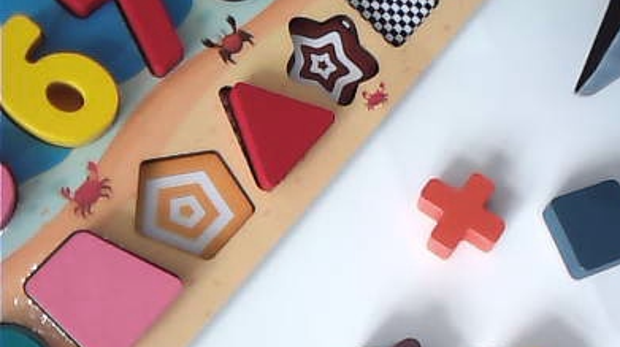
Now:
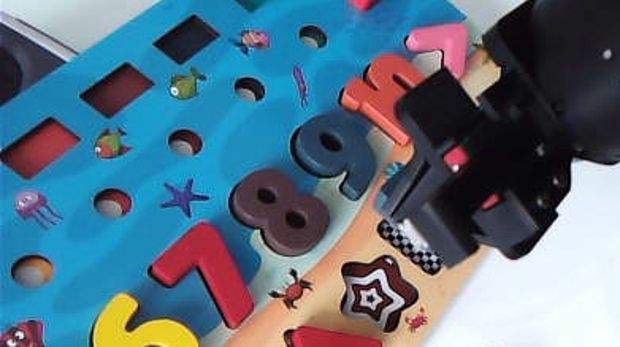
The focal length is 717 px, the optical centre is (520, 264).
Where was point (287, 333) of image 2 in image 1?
[224, 91]
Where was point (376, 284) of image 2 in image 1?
[330, 49]
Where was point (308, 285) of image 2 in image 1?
[249, 38]
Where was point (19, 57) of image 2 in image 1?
out of view
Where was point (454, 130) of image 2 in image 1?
out of view
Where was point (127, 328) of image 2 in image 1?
[29, 59]
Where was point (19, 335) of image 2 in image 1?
out of view
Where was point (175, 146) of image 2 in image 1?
out of view
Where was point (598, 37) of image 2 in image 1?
out of view
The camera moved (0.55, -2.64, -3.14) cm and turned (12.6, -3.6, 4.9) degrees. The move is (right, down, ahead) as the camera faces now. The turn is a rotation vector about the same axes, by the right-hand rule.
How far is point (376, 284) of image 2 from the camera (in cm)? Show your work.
Match in image 1: (330, 49)
Lens distortion: small
Without the rotation = (330, 49) rotated by (-12.6, 3.6, -4.9) degrees = (374, 228)
Parallax in y = 228 - 284 = -56 px
Pixels from centre = 228 - 264 = -36 px
Depth = (focal length * move down - pixels from centre * move ahead) / parallax = (717 * (-2.64) - (-36) * (-3.14)) / (-56) = (-1892.88 - 113.04) / (-56) = -2005.92 / (-56) = 35.8 cm
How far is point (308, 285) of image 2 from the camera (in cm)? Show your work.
Match in image 1: (249, 38)
Lens distortion: small
Without the rotation = (249, 38) rotated by (-12.6, 3.6, -4.9) degrees = (298, 226)
Parallax in y = 226 - 285 = -59 px
Pixels from centre = 226 - 264 = -38 px
Depth = (focal length * move down - pixels from centre * move ahead) / parallax = (717 * (-2.64) - (-38) * (-3.14)) / (-59) = (-1892.88 - 119.32) / (-59) = -2012.2 / (-59) = 34.1 cm
